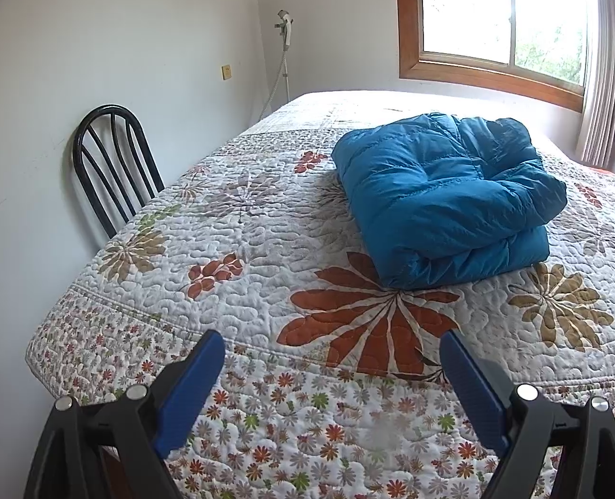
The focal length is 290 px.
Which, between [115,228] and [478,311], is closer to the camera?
[478,311]

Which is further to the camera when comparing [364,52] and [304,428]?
[364,52]

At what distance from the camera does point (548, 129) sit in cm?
144.7

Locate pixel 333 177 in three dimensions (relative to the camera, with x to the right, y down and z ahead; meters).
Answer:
(0.044, -0.127, 0.506)

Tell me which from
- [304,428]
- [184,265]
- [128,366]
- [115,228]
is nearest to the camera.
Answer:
[304,428]

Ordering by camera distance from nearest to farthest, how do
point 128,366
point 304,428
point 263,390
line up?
point 304,428, point 263,390, point 128,366

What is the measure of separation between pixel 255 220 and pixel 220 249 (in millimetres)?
73

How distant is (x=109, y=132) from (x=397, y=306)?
3.752ft

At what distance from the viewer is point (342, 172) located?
40.4 centimetres

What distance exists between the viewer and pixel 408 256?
0.244 metres

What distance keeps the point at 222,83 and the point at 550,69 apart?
7.367 feet

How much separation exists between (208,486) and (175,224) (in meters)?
0.411

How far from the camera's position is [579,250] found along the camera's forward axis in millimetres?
270

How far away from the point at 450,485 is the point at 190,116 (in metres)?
1.603

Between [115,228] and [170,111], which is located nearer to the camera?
[115,228]

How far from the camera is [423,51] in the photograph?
1555mm

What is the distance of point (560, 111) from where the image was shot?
1325 mm

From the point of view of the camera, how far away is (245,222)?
0.431m

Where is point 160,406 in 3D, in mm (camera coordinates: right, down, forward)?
(-47, 48, 74)

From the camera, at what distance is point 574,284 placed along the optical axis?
9.22 inches

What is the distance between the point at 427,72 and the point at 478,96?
392 millimetres

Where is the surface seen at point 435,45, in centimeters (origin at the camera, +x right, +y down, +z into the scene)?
(83.4, -141.7, 151.2)

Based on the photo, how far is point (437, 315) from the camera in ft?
0.817
